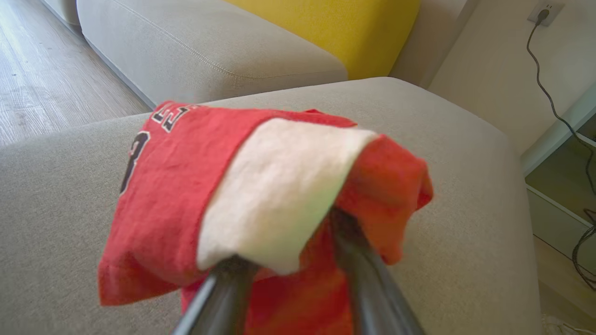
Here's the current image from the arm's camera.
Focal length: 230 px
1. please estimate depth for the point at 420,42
Somewhere near 86.6 cm.
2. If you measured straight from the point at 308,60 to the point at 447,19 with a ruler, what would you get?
59.8 cm
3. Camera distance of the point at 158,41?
About 59.4 cm.
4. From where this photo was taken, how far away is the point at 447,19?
I'd estimate 79.3 cm.
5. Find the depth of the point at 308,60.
Roughly 59.3 cm.
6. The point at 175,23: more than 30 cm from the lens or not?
Yes
